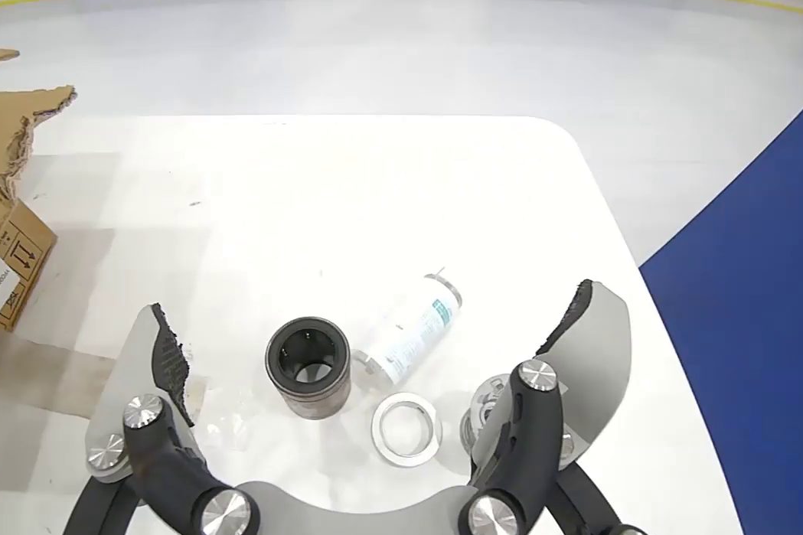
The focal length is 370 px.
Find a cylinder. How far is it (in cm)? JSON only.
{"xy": [307, 358], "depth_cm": 26.5}
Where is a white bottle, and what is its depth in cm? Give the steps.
Position in the image: (419, 319)
Endpoints: (362, 383), (450, 284)
Span in the image = sqrt((450 - 362)^2 + (383 - 284)^2) = 132 px
Actual span: about 10.4 cm
Distance from the camera = focal length * actual span / span in the image = 370 * 10.4 / 132 = 29.2 cm
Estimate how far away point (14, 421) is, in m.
0.267
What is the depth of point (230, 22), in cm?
192.7
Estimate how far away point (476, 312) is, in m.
0.318
